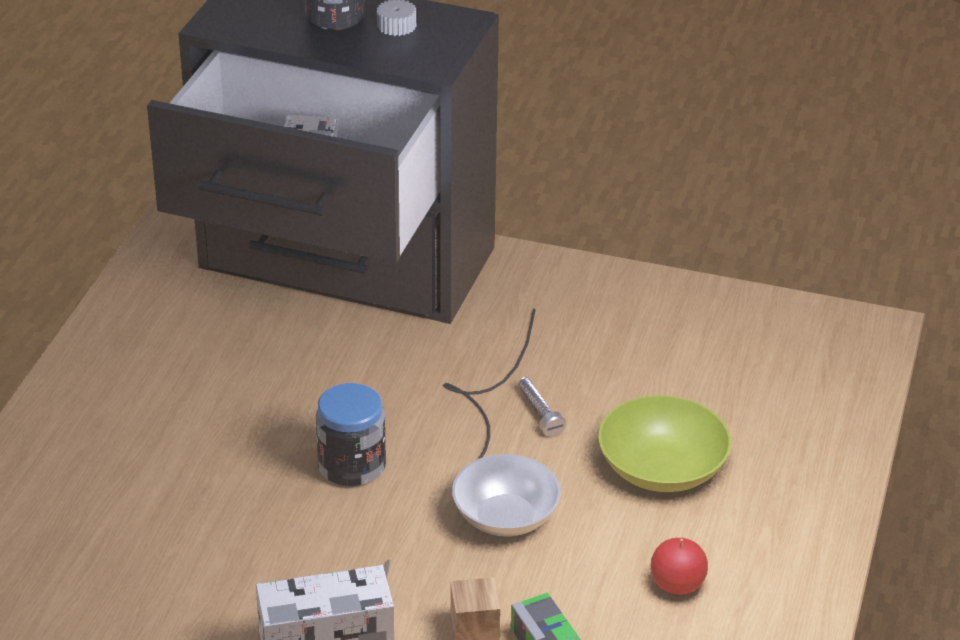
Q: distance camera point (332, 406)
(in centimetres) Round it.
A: approximately 246 centimeters
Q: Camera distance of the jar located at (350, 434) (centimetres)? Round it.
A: approximately 244 centimeters
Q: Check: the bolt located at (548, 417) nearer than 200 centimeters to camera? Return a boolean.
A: false
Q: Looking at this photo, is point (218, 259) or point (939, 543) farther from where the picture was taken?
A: point (939, 543)
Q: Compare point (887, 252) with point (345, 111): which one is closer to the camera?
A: point (345, 111)
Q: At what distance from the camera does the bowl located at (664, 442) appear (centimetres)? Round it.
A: approximately 255 centimeters
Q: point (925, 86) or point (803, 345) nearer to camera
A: point (803, 345)
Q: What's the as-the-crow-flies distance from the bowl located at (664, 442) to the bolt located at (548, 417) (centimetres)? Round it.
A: approximately 14 centimeters
